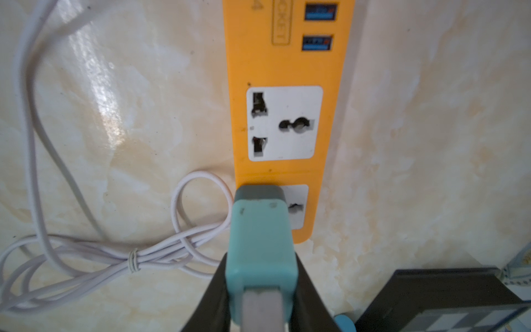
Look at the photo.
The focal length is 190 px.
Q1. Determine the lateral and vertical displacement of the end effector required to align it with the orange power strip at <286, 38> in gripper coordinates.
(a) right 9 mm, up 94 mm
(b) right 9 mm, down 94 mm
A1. (a)

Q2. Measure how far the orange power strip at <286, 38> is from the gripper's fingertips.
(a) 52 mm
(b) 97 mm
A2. (b)

